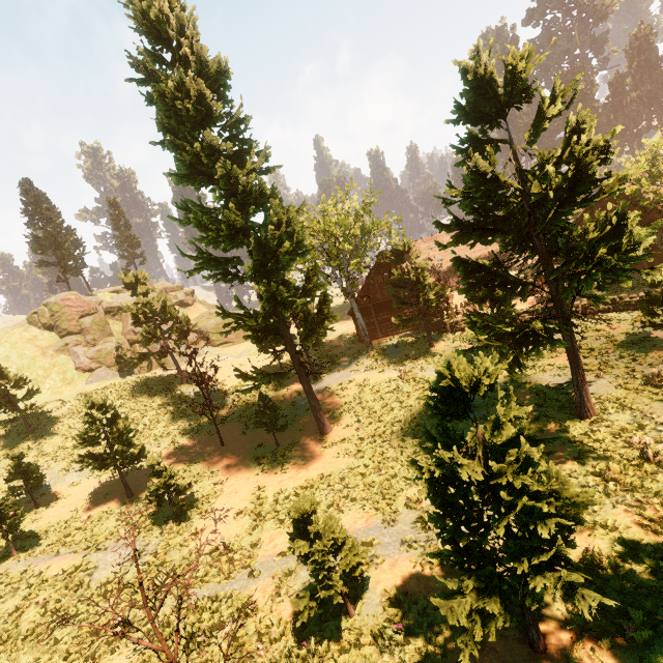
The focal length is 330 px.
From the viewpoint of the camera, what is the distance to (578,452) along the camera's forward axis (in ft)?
39.4

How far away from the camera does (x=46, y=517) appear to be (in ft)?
59.7

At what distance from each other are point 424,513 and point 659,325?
580 inches

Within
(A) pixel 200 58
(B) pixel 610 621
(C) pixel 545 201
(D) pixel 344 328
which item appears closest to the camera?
(B) pixel 610 621

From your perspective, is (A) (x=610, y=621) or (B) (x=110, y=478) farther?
(B) (x=110, y=478)

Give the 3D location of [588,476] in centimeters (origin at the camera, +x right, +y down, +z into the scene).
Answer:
(846, 475, 1090)

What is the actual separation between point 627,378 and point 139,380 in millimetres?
37914

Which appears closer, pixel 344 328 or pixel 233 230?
pixel 233 230

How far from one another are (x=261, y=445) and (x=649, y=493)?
18418 millimetres

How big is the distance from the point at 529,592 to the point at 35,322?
50146mm

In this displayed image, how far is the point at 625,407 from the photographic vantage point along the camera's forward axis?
1296cm

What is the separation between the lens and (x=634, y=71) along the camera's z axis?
215 ft

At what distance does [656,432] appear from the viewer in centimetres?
1139

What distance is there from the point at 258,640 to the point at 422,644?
4.43m

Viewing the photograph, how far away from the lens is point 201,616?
10.3 m

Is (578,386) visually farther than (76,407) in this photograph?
No

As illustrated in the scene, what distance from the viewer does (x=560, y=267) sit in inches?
436

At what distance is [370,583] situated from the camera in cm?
937

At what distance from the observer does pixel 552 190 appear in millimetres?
10016

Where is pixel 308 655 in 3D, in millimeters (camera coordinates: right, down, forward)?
(-567, 7874, 8062)

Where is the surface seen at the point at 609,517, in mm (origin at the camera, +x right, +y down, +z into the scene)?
(7532, 5035, 8977)

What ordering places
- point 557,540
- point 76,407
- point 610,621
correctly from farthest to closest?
point 76,407 → point 610,621 → point 557,540

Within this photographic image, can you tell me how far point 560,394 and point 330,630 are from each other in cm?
1354
